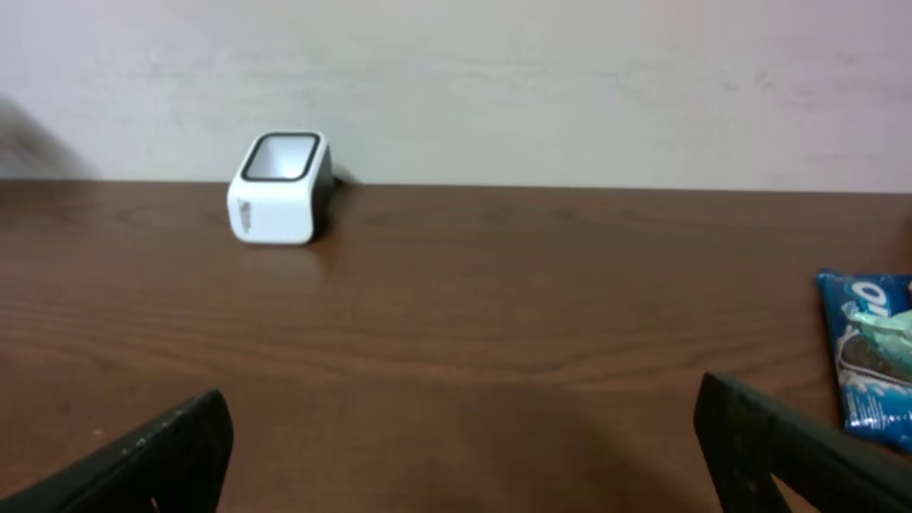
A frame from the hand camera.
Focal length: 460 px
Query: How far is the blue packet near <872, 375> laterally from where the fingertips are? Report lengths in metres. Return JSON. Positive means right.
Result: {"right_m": 0.269}
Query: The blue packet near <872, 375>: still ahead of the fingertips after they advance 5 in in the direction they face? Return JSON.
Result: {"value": true}
